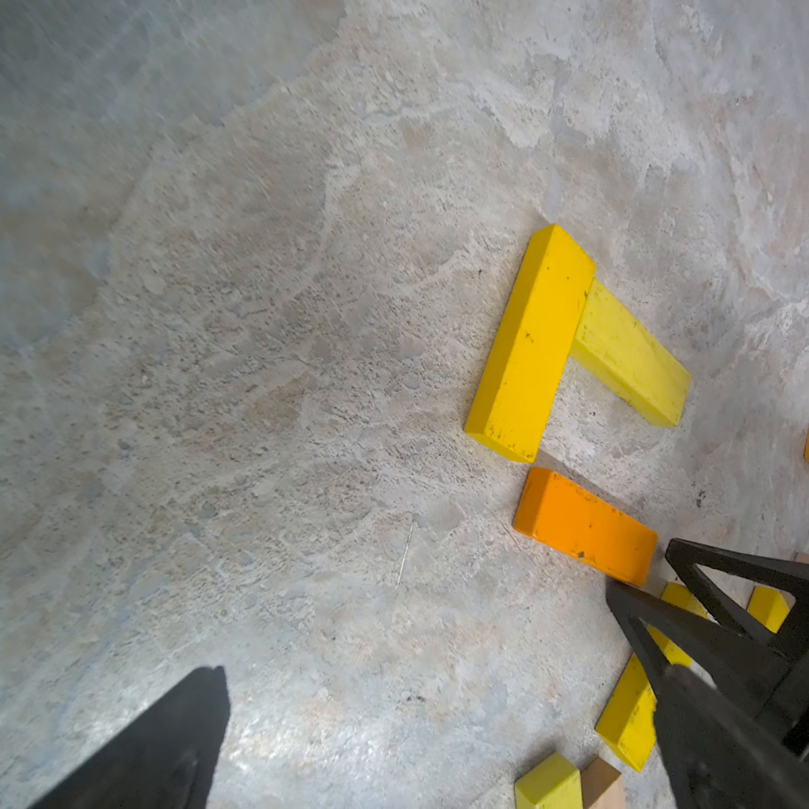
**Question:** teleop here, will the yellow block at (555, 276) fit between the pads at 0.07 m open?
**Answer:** Yep

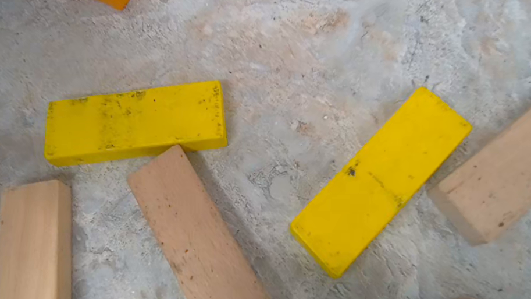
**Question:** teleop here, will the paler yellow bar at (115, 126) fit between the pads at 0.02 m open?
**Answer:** Nope

